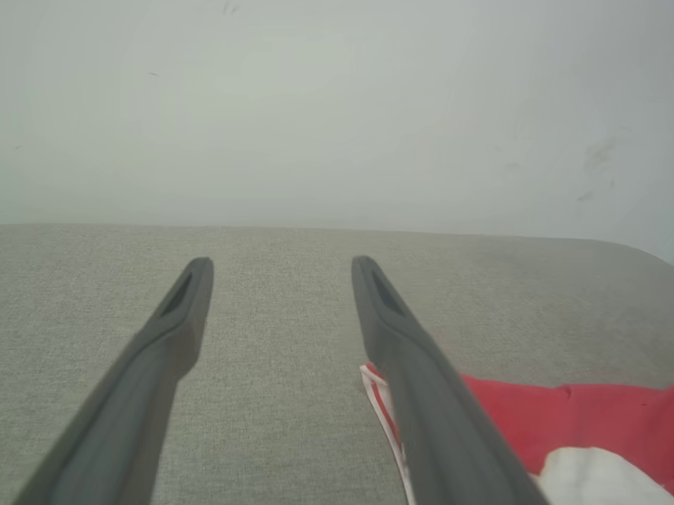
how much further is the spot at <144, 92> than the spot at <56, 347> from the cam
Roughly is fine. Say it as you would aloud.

two hundred forty-five millimetres

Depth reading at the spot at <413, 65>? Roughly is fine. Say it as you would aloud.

five hundred fifty-nine millimetres

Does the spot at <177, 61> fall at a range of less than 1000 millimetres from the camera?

yes

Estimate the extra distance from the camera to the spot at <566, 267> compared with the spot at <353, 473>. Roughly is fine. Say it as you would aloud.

two hundred seventy-six millimetres

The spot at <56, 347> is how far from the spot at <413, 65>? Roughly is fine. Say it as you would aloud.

five hundred eighty-seven millimetres

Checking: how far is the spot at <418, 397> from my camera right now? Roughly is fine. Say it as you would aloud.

sixty-seven millimetres

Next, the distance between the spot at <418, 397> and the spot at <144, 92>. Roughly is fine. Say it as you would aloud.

five hundred seventy-six millimetres

